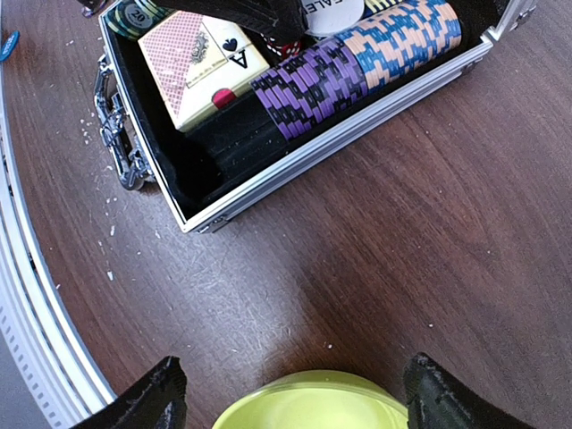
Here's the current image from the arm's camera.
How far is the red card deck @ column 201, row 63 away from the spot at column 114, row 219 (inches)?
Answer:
About 4.9 in apart.
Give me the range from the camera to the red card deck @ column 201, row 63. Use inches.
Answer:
The red card deck @ column 201, row 63 sits about 6.4 in away.
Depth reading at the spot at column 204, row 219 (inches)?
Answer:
That's 5.8 in.
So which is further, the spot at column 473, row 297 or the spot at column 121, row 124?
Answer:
The spot at column 121, row 124.
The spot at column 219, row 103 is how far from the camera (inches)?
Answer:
Maybe 6.3 in.
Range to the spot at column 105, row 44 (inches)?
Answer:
I'd say 6.7 in.
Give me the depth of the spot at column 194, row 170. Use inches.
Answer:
It's about 6.4 in away.
